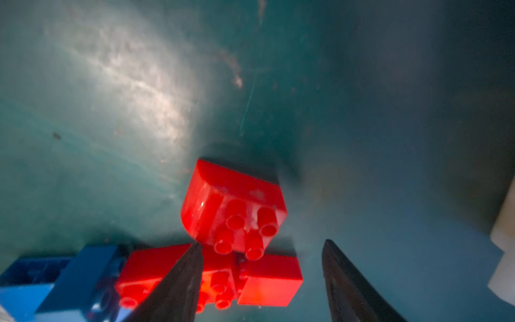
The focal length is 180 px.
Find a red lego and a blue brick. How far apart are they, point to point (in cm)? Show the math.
Red lego: pixel (233, 212), depth ≈ 8.2 cm
Blue brick: pixel (83, 299), depth ≈ 8.5 cm
Gap in the image plane ≈ 8.2 cm
Depth gap = 8.5 - 8.2 = 0.3 cm
Straight-line distance = √(gap in the image plane² + depth gap²) = √(8.2² + 0.3²) = 8.2 cm
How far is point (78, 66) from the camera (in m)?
0.068
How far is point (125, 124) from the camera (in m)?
0.080
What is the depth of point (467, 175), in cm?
12.1
